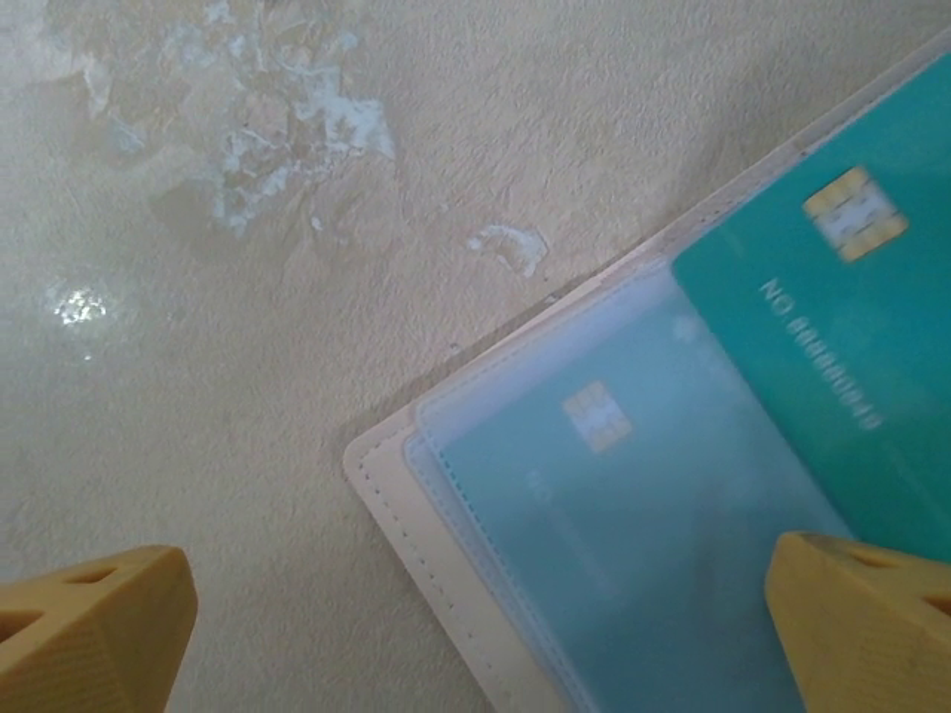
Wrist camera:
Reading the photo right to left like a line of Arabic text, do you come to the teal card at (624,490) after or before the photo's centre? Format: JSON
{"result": "before"}
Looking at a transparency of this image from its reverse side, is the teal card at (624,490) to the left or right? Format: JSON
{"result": "left"}
